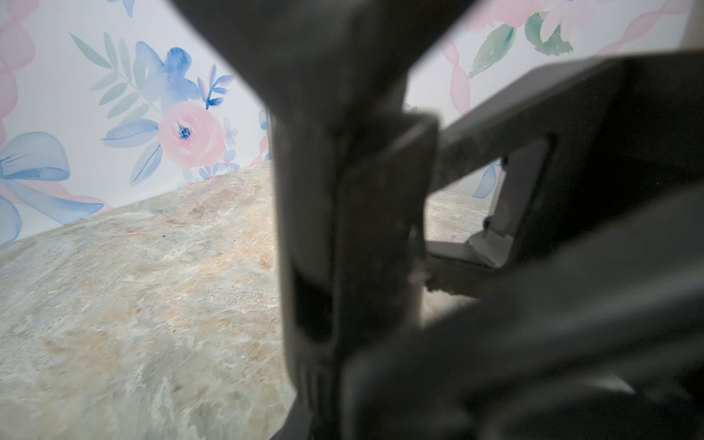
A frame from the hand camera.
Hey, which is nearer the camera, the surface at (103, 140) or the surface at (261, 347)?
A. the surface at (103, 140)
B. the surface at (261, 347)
B
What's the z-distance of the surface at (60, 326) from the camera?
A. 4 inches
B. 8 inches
B
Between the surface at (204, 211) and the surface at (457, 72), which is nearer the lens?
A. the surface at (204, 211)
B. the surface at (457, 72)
A
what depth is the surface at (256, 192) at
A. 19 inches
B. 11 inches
A
